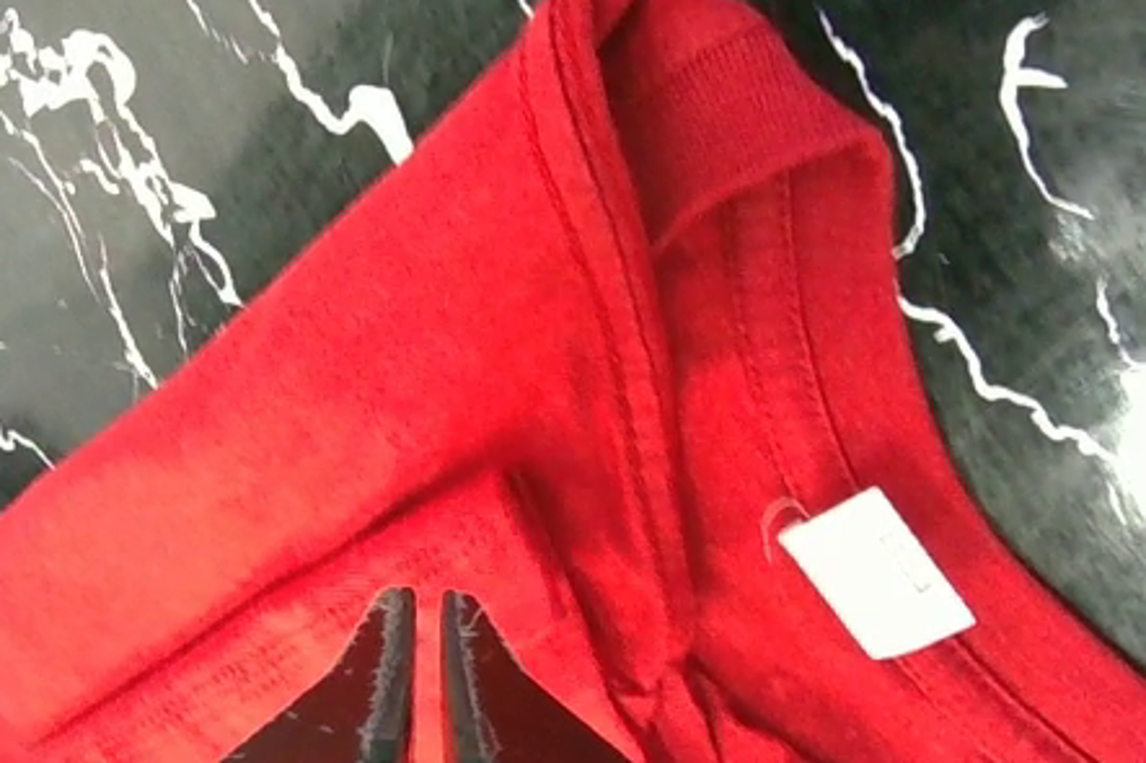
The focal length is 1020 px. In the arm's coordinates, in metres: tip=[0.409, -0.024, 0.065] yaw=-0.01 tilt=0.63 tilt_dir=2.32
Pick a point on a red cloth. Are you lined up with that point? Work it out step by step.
Red cloth: pixel (601, 329)
Where the gripper would land if it went straight down: (521, 514)
Offset right in the picture ≈ 0.012 m
Offset up in the picture ≈ 0.034 m
Picture right, in the arm's axes = (cos(yaw), sin(yaw)) = (cos(-0.01), sin(-0.01)) = (1.000, -0.010)
Picture up, in the arm's axes = (-sin(yaw), cos(yaw)) = (0.010, 1.000)
Move = offset right × picture right + offset up × picture up = 0.012 × (1.000, -0.010) + 0.034 × (0.010, 1.000) = (0.012, 0.034) m
New position = tip + move = (0.409, -0.024) + (0.012, 0.034) = (0.421, 0.010) m
Distance to move = √(0.012² + 0.034²) = 0.036 m
Lined up (within 0.02 m)? 0.036 ≥ 0.02, so no
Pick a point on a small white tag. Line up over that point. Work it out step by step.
Small white tag: pixel (878, 578)
Where the gripper would land if it went straight down: (521, 514)
Offset right in the picture ≈ 0.058 m
Offset up in the picture ≈ -0.002 m
Picture right, in the arm's axes = (cos(yaw), sin(yaw)) = (cos(-0.01), sin(-0.01)) = (1.000, -0.010)
Picture up, in the arm's axes = (-sin(yaw), cos(yaw)) = (0.010, 1.000)
Move = offset right × picture right + offset up × picture up = 0.058 × (1.000, -0.010) + (-0.002) × (0.010, 1.000) = (0.058, -0.003) m
New position = tip + move = (0.409, -0.024) + (0.058, -0.003) = (0.467, -0.027) m
Distance to move = √(0.058² + (-0.003)²) = 0.058 m
Lined up already (within 0.02 m)? 0.058 ≥ 0.02, so no
